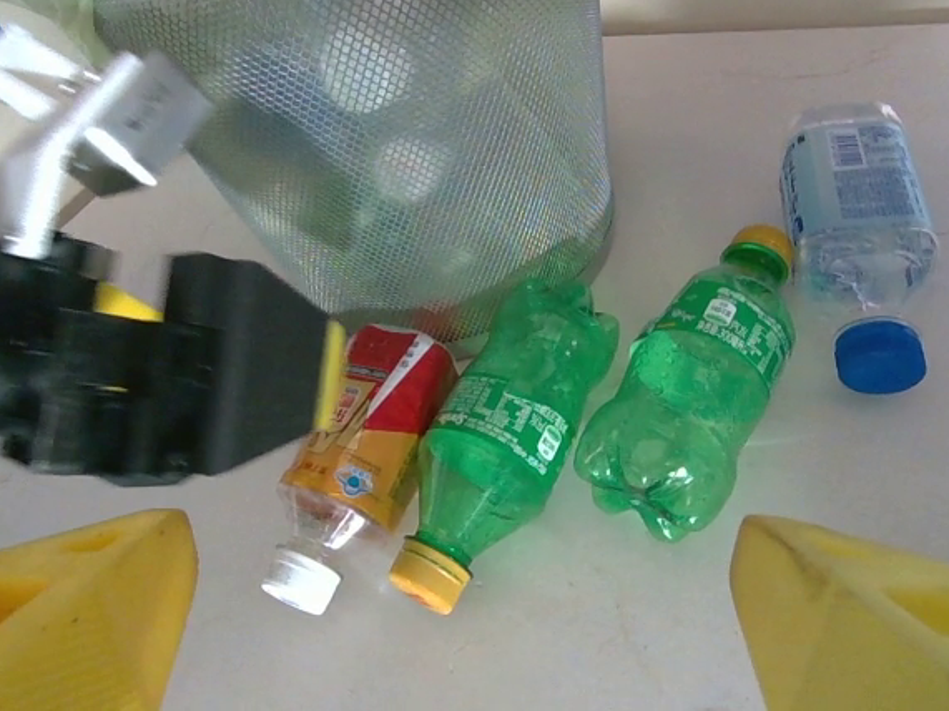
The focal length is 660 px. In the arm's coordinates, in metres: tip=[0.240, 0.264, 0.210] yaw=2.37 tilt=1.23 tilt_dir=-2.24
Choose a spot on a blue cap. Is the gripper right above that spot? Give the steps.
Blue cap: at (880, 357)
Where the gripper would land: below the image
Error right in the image: about 0.135 m
Error up in the image: about 0.133 m
Image right, in the arm's axes = (cos(yaw), sin(yaw)) = (cos(2.37), sin(2.37)) = (-0.717, 0.697)
Image up, in the arm's axes = (-sin(yaw), cos(yaw)) = (-0.697, -0.717)
Move = error right * image right + error up * image up = 0.135 * (-0.717, 0.697) + 0.133 * (-0.697, -0.717) = (-0.189, -0.001) m
New position = tip + move = (0.240, 0.264) + (-0.189, -0.001) = (0.051, 0.263) m
Length of the move = sqrt((-0.189)^2 + (-0.001)^2) = 0.189 m
Lined up (within 0.02 m)? 0.189 >= 0.02, so no
